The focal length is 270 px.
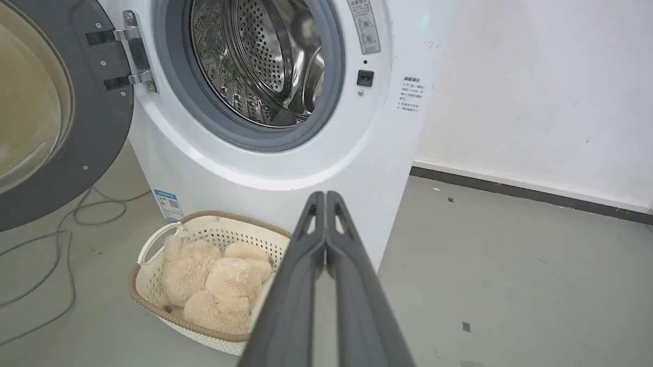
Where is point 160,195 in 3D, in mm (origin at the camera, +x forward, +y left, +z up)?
(679, 436, -31)

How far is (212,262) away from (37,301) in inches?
17.54

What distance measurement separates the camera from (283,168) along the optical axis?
20.98 inches

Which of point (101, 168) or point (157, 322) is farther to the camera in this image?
point (157, 322)

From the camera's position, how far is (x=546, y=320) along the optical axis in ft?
1.983

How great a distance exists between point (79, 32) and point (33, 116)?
0.480ft

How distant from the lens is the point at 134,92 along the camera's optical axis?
0.500 m

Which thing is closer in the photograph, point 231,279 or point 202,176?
point 231,279

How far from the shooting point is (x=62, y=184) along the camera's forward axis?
446 mm

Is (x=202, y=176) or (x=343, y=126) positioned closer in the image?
(x=343, y=126)

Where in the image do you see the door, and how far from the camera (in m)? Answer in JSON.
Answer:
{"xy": [34, 116], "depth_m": 0.339}

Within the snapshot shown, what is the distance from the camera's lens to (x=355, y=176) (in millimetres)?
476

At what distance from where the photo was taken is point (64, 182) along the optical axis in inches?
17.59

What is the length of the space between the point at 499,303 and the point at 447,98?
58.7cm

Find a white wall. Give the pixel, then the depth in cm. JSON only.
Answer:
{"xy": [544, 89], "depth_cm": 74.1}

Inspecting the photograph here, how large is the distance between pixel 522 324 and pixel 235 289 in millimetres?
642

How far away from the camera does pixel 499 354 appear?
544mm

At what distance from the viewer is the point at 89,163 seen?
46.6cm

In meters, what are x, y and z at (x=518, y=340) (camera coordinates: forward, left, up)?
(0.569, -0.419, -0.342)
